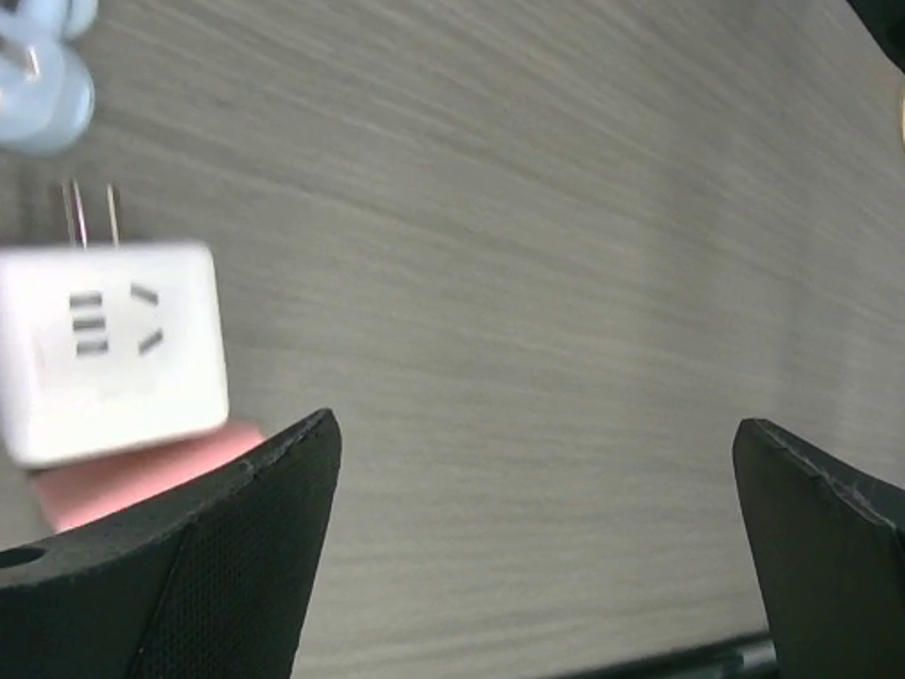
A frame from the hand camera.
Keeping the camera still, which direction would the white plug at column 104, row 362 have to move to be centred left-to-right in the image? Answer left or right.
right
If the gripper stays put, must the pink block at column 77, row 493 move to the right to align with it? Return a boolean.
true
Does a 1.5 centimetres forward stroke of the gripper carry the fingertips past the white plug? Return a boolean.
false
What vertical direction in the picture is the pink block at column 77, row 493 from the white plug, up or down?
down
